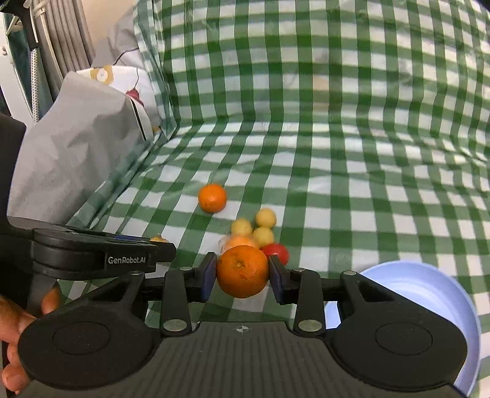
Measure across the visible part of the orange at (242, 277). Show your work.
Physical span ≈ 3.2 cm
Edge pixels: (242, 245), (242, 298)
Span in the image = 298 − 245 = 53 px
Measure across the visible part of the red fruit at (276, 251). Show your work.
Physical span ≈ 2.9 cm
Edge pixels: (265, 245), (289, 258)
Span in the image = √((289 − 265)² + (258 − 245)²) = 27 px
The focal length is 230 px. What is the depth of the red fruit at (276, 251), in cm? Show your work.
Distance = focal length × physical span ÷ span in the image = 230 × 2.9 ÷ 27 = 24.7 cm
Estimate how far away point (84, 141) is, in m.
0.31
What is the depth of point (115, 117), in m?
0.36
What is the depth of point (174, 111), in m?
0.51
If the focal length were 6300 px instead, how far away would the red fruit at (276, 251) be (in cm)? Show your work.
Distance = focal length × physical span ÷ span in the image = 6300 × 2.9 ÷ 27 = 676.7 cm
